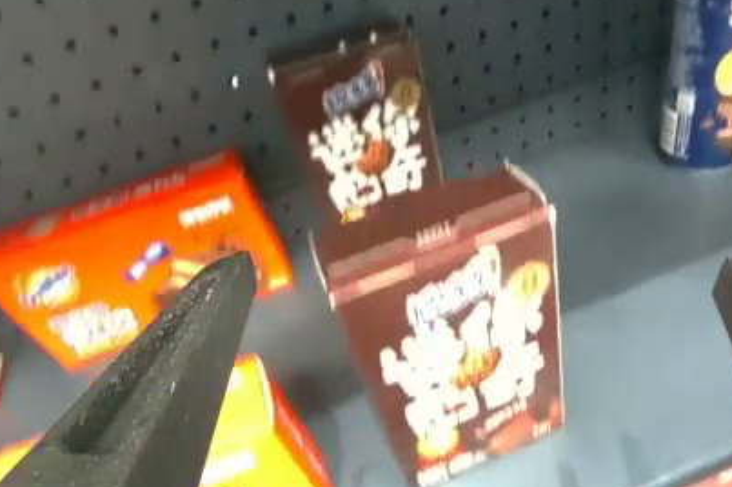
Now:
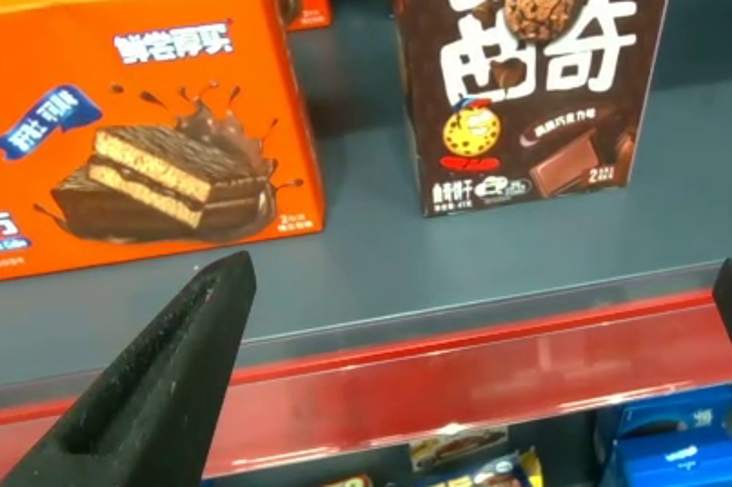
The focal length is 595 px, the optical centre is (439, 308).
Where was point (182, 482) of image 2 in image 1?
on the gripper
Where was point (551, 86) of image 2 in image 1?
[490, 406]
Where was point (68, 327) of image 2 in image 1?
out of view
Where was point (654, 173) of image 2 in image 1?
[583, 407]
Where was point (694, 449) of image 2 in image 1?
out of view
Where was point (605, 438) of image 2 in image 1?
out of view
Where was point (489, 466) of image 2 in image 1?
out of view
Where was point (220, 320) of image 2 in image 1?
on the gripper
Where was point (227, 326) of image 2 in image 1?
on the gripper
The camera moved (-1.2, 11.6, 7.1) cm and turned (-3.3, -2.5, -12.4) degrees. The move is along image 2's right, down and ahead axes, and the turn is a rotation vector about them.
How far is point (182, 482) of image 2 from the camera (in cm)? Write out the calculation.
In image 1: it moves with the camera, so can't triangulate
Depth ≈ 9.1 cm
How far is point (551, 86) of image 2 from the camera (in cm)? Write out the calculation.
In image 1: (490, 406)
Lens distortion: small
Corrected for the turn = (490, 406) rotated by (3.3, 2.5, 12.4) degrees = (497, 383)
Shift in y = 383 - 86 = 297 px
Pixels from centre = 383 - 308 = 75 px
Depth = (focal length · move down - pixels from centre · move ahead) / shift = (595 · 11.6 - 75 · 7.1) / 297 = (6902 - 532.5) / 297 = 6369.5 / 297 = 21.4 cm
